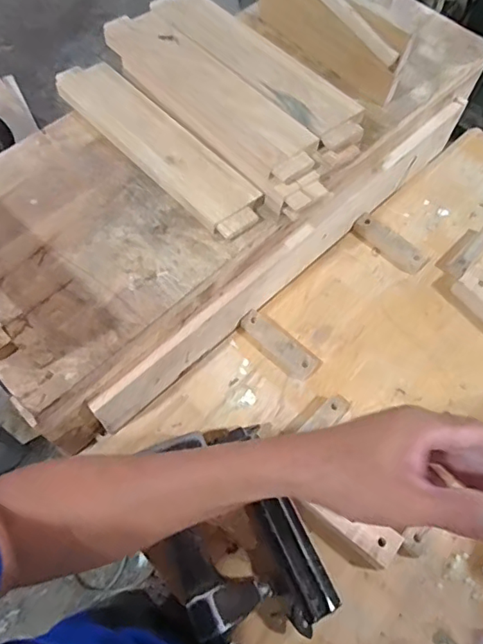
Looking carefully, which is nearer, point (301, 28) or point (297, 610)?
point (297, 610)

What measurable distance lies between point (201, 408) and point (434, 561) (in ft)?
1.035

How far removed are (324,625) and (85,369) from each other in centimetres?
37.2

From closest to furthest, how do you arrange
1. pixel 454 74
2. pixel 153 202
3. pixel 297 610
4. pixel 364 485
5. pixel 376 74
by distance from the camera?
pixel 364 485 < pixel 297 610 < pixel 153 202 < pixel 376 74 < pixel 454 74

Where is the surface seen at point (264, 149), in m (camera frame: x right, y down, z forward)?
(0.026, -0.195, 0.575)

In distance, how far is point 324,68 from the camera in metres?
0.707

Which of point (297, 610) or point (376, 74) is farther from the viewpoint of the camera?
point (376, 74)

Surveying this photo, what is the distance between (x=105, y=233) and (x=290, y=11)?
397 mm

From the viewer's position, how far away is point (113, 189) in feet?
1.981

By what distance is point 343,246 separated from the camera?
29.92 inches

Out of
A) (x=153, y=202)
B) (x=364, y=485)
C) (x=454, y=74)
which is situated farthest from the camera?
(x=454, y=74)

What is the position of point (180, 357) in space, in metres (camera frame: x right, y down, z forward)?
(-0.073, 0.043, 0.613)

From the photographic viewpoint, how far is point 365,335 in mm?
695

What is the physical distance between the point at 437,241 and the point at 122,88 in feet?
1.635

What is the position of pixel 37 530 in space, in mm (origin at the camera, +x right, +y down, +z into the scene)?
(-139, 142, 348)

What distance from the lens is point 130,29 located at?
0.634 metres

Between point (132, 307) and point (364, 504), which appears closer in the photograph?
point (364, 504)

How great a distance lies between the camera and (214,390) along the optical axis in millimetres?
652

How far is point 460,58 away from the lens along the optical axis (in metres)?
0.744

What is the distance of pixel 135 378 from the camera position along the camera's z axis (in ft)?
1.833

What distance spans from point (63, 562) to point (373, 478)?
0.228 metres

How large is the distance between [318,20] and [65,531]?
25.53 inches

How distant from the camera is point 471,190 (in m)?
0.823
